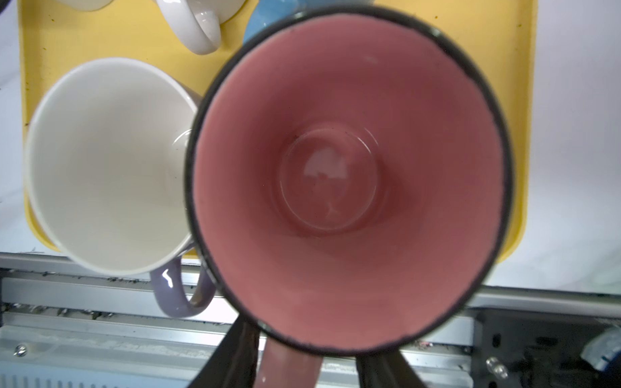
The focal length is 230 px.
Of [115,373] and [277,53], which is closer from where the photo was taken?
[277,53]

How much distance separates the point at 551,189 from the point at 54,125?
0.306m

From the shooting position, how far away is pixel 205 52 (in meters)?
0.138

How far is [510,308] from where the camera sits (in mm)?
178

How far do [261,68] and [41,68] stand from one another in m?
0.246

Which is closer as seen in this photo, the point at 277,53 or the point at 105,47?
the point at 277,53

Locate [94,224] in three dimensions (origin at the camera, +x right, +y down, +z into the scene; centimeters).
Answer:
(-10.9, 1.4, 11.1)

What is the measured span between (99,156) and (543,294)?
1.024 ft

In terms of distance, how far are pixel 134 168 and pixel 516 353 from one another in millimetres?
297

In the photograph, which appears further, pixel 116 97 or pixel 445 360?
pixel 445 360

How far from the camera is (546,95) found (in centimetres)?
16.6

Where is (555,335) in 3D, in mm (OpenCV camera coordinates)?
(178, 95, 173)

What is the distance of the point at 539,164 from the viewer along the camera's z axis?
0.560 feet

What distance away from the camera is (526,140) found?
15.9 centimetres

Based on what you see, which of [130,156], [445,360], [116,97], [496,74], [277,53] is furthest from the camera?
[445,360]

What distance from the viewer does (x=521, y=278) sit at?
17.8cm

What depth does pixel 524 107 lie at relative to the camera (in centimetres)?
15.9

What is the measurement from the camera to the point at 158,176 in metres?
0.169

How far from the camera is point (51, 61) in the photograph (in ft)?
0.581

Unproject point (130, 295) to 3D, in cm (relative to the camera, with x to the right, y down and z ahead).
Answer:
(-15.7, 8.3, 19.8)

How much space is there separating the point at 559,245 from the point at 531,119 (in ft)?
0.297

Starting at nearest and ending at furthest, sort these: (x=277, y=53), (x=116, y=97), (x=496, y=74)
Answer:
(x=277, y=53), (x=116, y=97), (x=496, y=74)

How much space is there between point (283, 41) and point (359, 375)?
0.336ft
